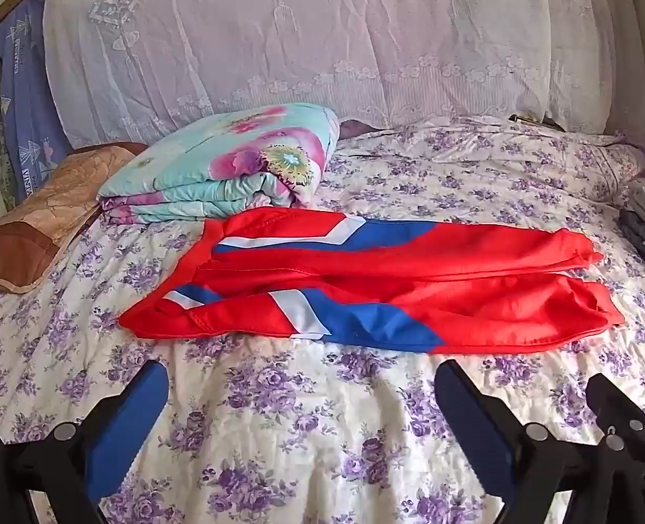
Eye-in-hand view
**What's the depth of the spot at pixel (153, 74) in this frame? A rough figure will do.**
709 millimetres

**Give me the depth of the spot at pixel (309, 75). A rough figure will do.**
735 millimetres

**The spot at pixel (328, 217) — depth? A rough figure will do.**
484 millimetres

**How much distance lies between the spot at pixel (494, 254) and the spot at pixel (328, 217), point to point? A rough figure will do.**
246 millimetres

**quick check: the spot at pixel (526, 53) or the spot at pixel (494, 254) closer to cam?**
the spot at pixel (494, 254)

